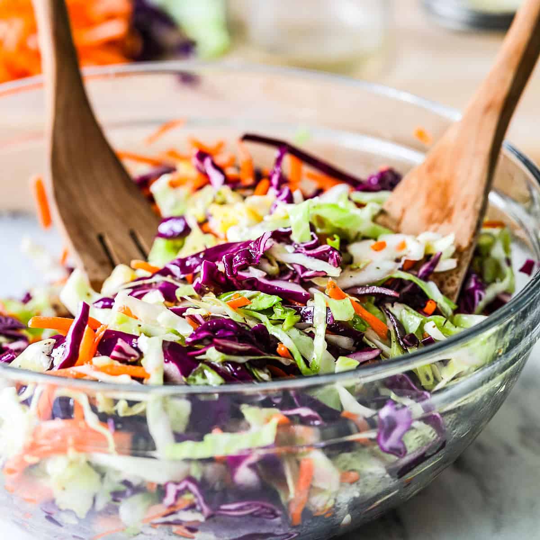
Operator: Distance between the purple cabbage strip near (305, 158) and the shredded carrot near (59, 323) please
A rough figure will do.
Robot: distance from the purple cabbage strip near (305, 158) to the shredded carrot near (59, 323) is roughly 19 cm
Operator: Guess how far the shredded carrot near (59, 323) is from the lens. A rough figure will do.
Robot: The distance from the camera to the shredded carrot near (59, 323) is 44 cm.
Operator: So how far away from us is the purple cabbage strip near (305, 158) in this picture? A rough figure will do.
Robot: The purple cabbage strip near (305, 158) is at a depth of 58 cm.
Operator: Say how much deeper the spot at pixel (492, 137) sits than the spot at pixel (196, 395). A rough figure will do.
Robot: From the viewpoint, the spot at pixel (492, 137) is farther than the spot at pixel (196, 395) by approximately 13 cm.
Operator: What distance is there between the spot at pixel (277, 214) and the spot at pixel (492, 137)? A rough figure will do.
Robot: distance from the spot at pixel (277, 214) to the spot at pixel (492, 137) is roughly 10 cm
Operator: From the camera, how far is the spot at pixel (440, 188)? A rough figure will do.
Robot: The scene depth at the spot at pixel (440, 188) is 51 cm.
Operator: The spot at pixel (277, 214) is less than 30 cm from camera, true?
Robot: Nope
